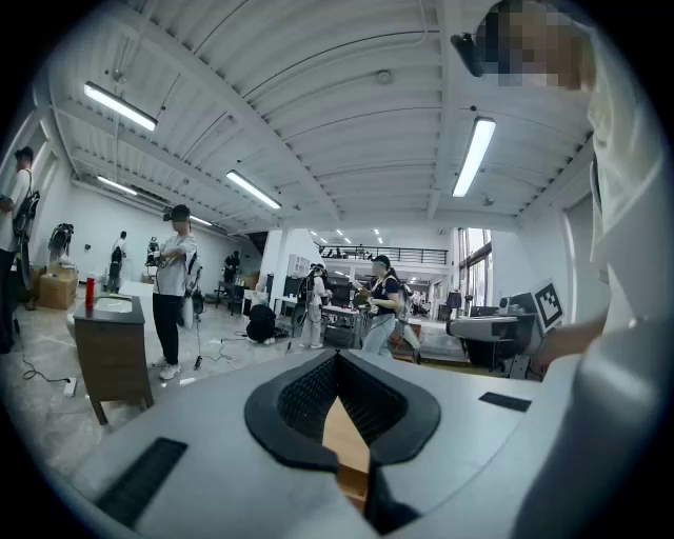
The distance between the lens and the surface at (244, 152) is 6.5 ft.
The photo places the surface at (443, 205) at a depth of 9.6 ft.
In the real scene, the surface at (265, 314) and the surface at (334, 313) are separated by 4.6 ft, point to point.
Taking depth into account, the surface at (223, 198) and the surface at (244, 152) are 6.7 ft apart.
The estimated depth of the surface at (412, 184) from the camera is 8.1 ft.
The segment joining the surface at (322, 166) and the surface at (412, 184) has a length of 5.2 ft.
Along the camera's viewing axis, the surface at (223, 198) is 11.0 ft out.
